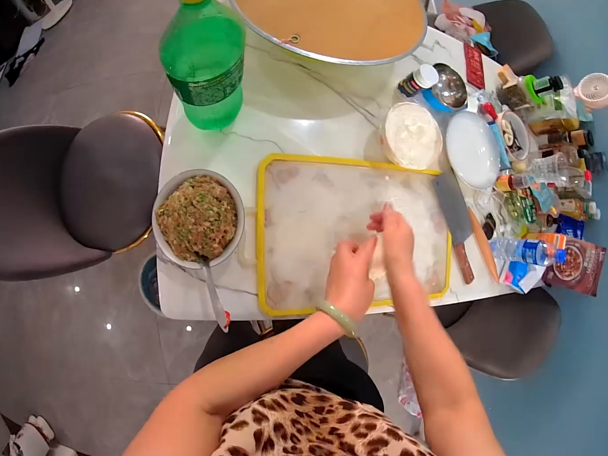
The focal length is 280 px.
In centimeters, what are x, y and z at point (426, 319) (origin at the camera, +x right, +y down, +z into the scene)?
(15.8, 12.0, 31.9)

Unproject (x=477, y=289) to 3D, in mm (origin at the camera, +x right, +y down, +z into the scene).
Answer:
(467, 164, 620)

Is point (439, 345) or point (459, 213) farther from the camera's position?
point (459, 213)

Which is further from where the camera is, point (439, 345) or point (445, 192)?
point (445, 192)

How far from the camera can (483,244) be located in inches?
23.94

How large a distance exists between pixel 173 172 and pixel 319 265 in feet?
1.08

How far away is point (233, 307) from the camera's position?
0.49 meters

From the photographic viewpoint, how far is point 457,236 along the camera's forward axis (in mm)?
584

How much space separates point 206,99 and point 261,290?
0.33m

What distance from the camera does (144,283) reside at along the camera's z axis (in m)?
0.87

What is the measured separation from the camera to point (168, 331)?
1.12 meters

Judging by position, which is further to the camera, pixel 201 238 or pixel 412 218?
pixel 412 218

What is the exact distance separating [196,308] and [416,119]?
56.1 cm

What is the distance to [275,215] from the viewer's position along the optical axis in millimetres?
492

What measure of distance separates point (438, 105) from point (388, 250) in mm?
389

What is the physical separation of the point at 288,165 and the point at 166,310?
0.36 meters

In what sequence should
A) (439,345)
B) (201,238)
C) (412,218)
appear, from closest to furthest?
1. (439,345)
2. (201,238)
3. (412,218)

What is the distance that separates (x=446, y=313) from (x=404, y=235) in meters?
0.77

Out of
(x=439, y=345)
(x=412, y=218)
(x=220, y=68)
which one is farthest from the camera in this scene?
(x=412, y=218)

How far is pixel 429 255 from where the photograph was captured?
0.57 m

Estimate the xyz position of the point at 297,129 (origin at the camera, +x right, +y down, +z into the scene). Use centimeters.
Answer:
(-1.6, -18.9, 50.4)

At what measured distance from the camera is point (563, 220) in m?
0.61

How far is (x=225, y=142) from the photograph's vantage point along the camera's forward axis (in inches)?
18.73
